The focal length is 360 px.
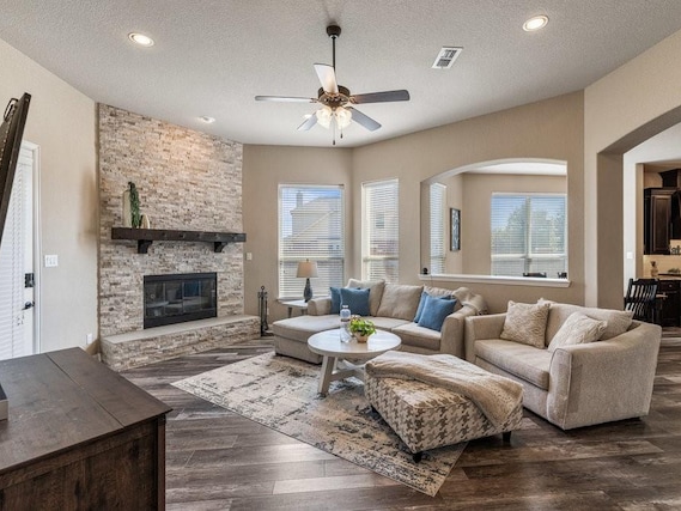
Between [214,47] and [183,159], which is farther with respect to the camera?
[183,159]

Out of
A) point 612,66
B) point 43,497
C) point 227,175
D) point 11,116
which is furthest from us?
point 227,175

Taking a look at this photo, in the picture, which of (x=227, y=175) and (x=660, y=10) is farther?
(x=227, y=175)

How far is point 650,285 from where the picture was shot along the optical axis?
17.5 feet

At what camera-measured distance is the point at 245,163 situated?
20.0 ft

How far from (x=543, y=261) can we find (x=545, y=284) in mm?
3711

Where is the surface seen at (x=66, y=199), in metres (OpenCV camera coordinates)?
(-2.97, -0.61, 4.08)

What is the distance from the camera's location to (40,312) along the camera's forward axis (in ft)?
12.2

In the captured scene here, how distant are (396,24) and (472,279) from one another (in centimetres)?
322

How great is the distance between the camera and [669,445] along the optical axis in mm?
2457

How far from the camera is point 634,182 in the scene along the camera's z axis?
6.40 meters

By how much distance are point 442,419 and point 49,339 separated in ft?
12.9

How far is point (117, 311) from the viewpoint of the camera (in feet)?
15.5

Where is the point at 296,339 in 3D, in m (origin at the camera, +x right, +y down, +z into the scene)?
(-0.54, 1.03, 4.48)

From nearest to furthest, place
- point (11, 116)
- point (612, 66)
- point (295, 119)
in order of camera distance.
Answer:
1. point (11, 116)
2. point (612, 66)
3. point (295, 119)

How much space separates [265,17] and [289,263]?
13.0ft

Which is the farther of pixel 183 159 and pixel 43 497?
pixel 183 159

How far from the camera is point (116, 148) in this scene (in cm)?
472

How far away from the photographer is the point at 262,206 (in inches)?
240

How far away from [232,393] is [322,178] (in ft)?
12.4

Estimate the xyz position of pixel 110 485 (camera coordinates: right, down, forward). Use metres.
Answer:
(-0.66, 0.66, 1.07)

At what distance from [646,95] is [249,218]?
207 inches

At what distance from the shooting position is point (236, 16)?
2.77 m
